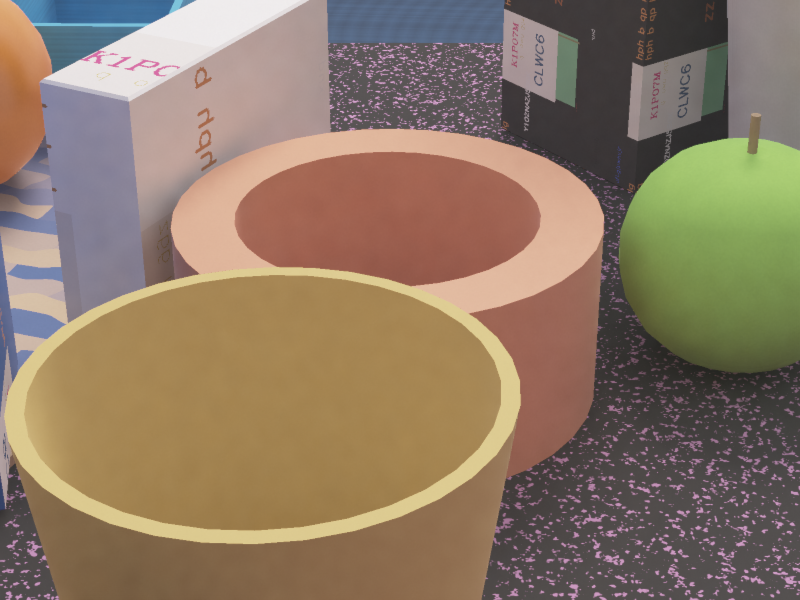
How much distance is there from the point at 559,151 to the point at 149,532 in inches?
13.64

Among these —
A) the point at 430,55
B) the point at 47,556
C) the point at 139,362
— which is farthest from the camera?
the point at 430,55

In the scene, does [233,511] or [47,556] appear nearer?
[47,556]

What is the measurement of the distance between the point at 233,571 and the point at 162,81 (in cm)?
20.4

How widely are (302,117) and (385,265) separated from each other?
0.052m

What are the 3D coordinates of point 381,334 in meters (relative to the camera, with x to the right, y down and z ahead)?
(-0.003, 0.006, 0.292)

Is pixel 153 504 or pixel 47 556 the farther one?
pixel 153 504

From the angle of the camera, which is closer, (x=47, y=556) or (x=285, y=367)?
(x=47, y=556)

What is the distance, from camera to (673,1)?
503mm

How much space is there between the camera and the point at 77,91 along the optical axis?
40.3 cm

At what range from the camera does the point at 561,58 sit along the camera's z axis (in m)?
0.537

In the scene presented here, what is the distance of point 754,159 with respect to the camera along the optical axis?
0.411 metres

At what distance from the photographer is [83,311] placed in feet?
1.432

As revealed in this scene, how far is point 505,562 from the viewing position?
364 millimetres

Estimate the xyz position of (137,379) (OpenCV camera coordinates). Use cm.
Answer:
(-4.6, 1.4, 28.9)

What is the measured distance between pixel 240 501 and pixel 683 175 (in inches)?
6.35

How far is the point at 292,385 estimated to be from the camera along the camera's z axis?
0.301 meters

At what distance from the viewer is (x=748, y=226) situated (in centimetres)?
39.8

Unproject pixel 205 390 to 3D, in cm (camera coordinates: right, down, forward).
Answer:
(-3.5, 1.6, 29.8)

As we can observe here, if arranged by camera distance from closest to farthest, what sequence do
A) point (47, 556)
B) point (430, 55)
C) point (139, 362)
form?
1. point (47, 556)
2. point (139, 362)
3. point (430, 55)

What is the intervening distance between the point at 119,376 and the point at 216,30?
6.84 inches

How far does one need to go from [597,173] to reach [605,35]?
0.156 ft

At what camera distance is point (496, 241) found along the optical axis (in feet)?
1.442
